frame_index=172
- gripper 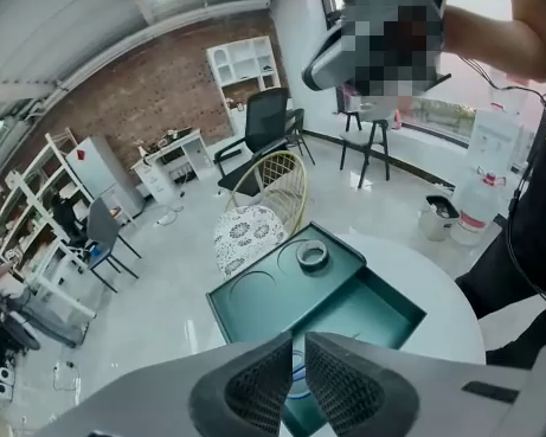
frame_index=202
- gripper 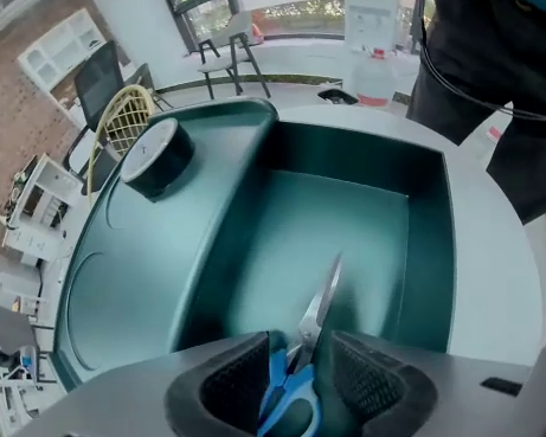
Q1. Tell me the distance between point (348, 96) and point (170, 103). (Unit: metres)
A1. 3.71 metres.

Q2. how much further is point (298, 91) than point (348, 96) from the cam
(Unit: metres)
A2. 0.87 metres.

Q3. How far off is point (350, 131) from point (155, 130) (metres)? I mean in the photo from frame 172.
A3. 4.86 metres.

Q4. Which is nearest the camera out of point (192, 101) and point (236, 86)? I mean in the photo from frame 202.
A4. Point (236, 86).

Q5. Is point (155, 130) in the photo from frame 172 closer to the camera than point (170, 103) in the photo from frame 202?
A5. No.

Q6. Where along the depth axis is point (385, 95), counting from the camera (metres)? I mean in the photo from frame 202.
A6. 1.30 metres.

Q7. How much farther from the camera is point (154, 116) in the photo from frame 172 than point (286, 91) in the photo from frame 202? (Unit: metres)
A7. 1.79 metres.

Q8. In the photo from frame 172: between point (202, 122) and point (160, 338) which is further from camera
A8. Point (202, 122).

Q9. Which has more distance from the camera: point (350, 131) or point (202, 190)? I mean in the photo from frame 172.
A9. Point (202, 190).

